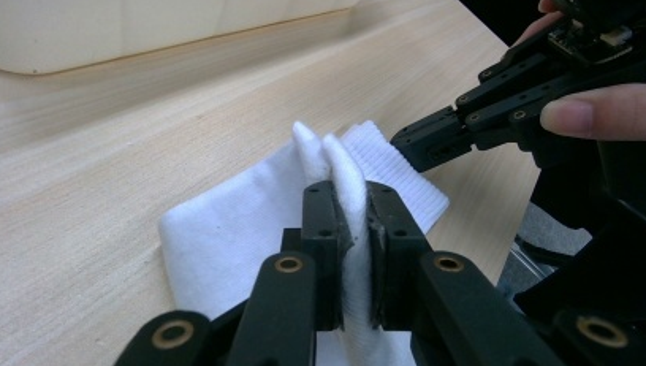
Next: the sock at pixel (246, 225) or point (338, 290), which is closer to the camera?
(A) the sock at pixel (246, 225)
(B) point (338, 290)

(B) point (338, 290)

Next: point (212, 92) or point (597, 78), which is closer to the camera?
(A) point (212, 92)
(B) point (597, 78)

(B) point (597, 78)

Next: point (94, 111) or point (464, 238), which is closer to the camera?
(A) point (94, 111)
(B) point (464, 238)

(A) point (94, 111)

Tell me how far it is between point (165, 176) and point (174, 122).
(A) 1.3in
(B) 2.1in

(A) 1.3in

